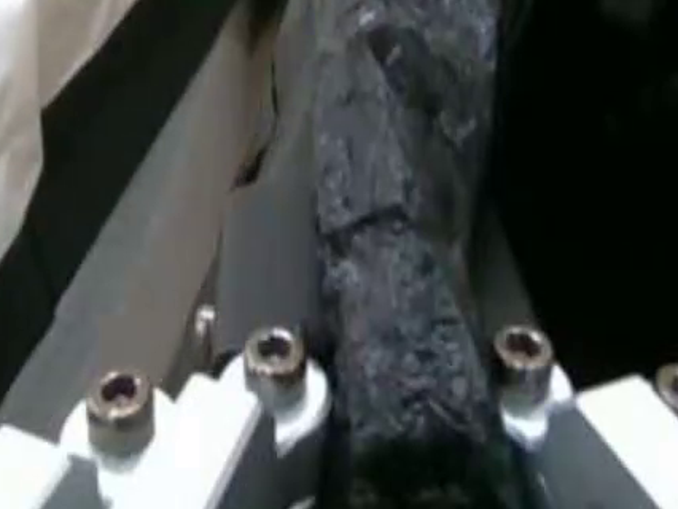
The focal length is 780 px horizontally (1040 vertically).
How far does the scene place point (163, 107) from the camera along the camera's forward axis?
0.680m

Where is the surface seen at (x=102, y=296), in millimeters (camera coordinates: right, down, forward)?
(-182, 24, 587)

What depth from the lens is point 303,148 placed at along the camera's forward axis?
0.115 meters

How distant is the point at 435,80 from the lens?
0.113m

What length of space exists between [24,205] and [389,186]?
357 mm

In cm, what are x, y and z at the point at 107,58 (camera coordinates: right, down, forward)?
(-17.0, -10.8, 54.9)

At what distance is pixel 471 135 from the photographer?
114 millimetres

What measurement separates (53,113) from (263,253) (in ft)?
1.378

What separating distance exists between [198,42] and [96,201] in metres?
0.214

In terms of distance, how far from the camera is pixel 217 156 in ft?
2.683

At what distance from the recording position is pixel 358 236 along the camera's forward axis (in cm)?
10.1

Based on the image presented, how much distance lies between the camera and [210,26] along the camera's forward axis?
770 millimetres

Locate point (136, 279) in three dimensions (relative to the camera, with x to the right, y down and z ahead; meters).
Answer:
(-0.168, 0.014, 0.631)

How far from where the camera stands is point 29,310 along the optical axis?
1.646 feet

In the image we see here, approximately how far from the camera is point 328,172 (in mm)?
106

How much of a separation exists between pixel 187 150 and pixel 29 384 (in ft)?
0.915
